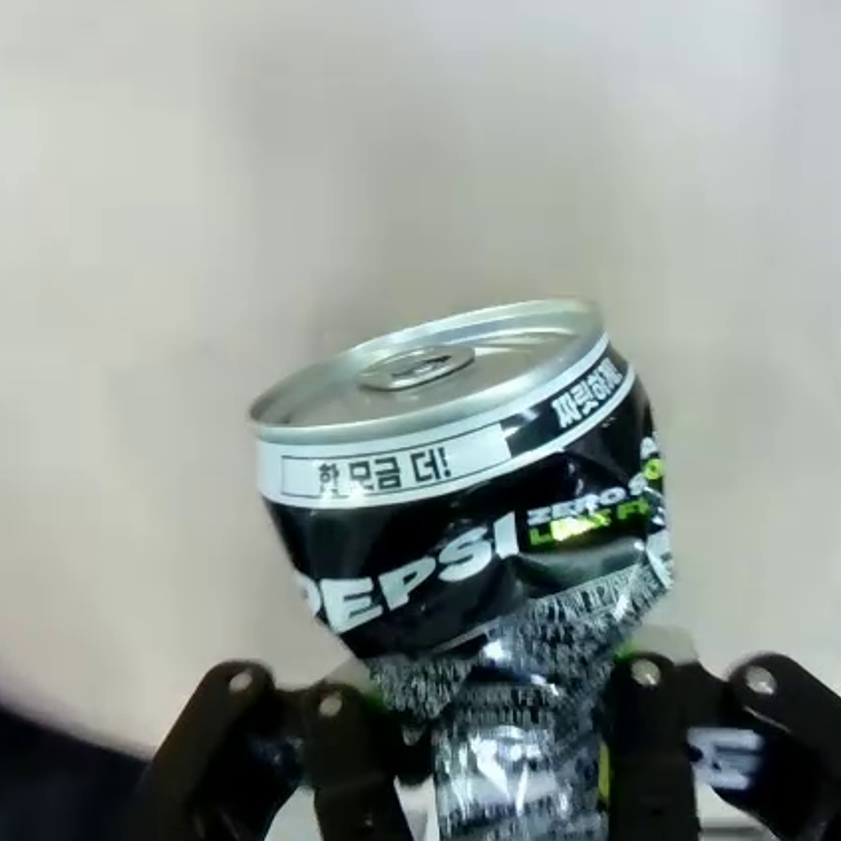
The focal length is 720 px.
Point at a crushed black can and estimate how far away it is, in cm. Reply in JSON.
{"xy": [458, 496], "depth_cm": 10.0}
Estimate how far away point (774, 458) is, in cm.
17.3
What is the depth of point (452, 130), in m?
0.144
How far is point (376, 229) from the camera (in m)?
0.155
